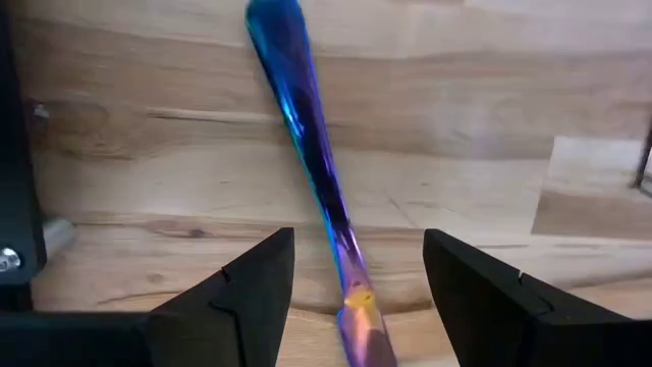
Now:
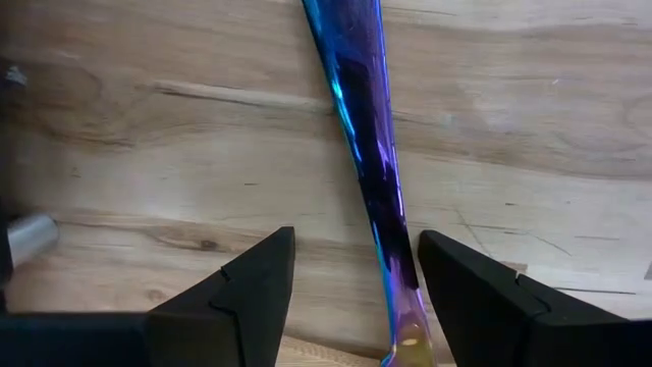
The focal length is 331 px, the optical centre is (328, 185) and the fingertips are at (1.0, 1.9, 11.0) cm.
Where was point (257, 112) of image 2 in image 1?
[226, 127]
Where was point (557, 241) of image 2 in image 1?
[462, 210]
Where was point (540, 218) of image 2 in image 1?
[448, 193]
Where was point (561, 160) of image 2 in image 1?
[456, 148]
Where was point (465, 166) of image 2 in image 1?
[385, 158]
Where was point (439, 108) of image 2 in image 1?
[362, 116]
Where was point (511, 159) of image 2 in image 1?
[420, 150]
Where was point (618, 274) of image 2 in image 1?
[511, 231]
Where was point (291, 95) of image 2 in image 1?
[251, 113]
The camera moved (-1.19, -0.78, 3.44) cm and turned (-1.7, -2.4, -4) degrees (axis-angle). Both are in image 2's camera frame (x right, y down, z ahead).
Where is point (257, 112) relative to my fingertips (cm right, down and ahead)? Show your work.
Match in image 1: (226, 127)
Lens distortion: small
Without the rotation = (226, 127) rotated by (1.7, 2.4, 4) degrees = (245, 111)
Parallax in x = 245 - 257 = -12 px
Pixels from centre = 245 - 328 = -83 px
Depth = (focal length * move right - pixels from centre * move ahead) / parallax = (331 * (-1.19) - (-83) * 3.44) / (-12) = (-393.89 - (-285.52)) / (-12) = -108.37 / (-12) = 9.0 cm
Right of the camera = (x - centre x) * depth / focal length = (257 - 328) * 9.0 / 331 = -1.9 cm
Down from the camera = (y - centre y) * depth / focal length = (112 - 185) * 9.0 / 331 = -2.0 cm
From the fingertips = (right, down, depth) - fingertips = (-1.9, -2.0, 9.0) - (1.0, 1.9, 11.0) = (-2.9, -3.9, -2.0) cm
Between the fingers? no
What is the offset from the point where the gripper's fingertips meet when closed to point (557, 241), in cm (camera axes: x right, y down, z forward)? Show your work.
Match in image 1: (462, 210)
Lens distortion: small
Without the rotation = (462, 210) rotated by (1.7, 2.4, 4) degrees = (476, 210)
Parallax in x = 476 - 557 = -81 px
Pixels from centre = 476 - 328 = 148 px
Depth = (focal length * move right - pixels from centre * move ahead) / parallax = (331 * (-1.19) - 148 * 3.44) / (-81) = (-393.89 - 509.12) / (-81) = -903.01 / (-81) = 11.1 cm
Right of the camera = (x - centre x) * depth / focal length = (557 - 328) * 11.1 / 331 = 7.7 cm
Down from the camera = (y - centre y) * depth / focal length = (241 - 185) * 11.1 / 331 = 1.9 cm
From the fingertips = (right, down, depth) - fingertips = (7.7, 1.9, 11.1) - (1.0, 1.9, 11.0) = (6.7, 0.0, 0.1) cm
Between the fingers? no
